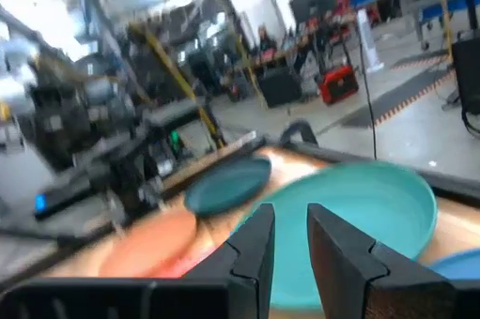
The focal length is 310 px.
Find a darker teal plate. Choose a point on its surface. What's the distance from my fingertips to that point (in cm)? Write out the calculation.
Where the fingertips would meet: at (295, 213), depth ~ 10.9 cm
Darker teal plate: at (231, 184), depth ~ 65.2 cm
Forward = object depth - fingertip depth = 65.2 - 10.9 = 54.3 cm
Right of the fingertips ~ -8.5 cm
Down from the fingertips ~ 2.9 cm
Straight-line distance = sqrt(forward**2 + right**2 + down**2) = sqrt(54.3**2 + (-8.5)**2 + 2.9**2) = 55.0 cm
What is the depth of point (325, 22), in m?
4.159
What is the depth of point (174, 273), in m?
0.451
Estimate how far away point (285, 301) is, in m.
0.299
